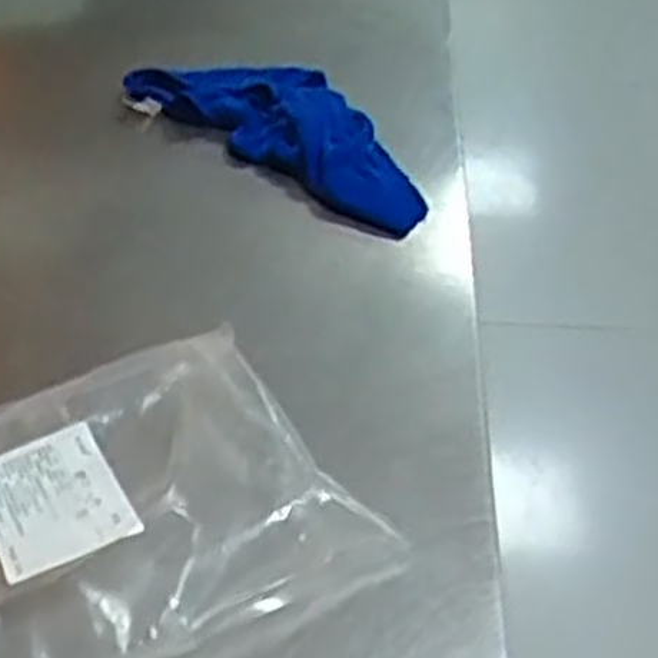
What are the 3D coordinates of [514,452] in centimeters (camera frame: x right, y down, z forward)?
(34.7, 23.6, 208.9)

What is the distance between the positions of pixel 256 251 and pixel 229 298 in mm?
78

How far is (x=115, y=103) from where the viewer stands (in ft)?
3.131

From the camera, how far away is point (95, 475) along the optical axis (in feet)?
1.990

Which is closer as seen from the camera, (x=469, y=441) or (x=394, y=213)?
(x=469, y=441)

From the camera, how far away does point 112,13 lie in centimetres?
135.4

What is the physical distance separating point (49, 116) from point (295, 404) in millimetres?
423

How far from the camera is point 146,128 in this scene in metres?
0.942

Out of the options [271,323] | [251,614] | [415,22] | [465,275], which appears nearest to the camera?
[251,614]

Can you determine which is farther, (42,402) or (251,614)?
(42,402)

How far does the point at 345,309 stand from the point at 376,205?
119mm

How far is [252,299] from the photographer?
2.444 ft

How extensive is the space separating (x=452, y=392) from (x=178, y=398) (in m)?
0.178

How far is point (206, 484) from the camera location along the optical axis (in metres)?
0.613

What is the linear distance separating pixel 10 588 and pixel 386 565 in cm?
20.4

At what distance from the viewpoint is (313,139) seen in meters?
0.875

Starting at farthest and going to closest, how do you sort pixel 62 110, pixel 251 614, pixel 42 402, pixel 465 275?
pixel 62 110
pixel 465 275
pixel 42 402
pixel 251 614

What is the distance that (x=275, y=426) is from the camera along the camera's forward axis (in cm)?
61.8

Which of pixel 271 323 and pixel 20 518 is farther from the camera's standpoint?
pixel 271 323

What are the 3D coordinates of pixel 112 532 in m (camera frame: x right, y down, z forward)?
(-0.116, 0.110, 0.565)

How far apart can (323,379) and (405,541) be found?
142mm

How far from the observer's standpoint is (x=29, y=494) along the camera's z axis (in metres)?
0.599

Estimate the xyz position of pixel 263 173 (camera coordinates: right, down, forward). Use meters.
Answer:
(-0.053, -0.124, 0.875)
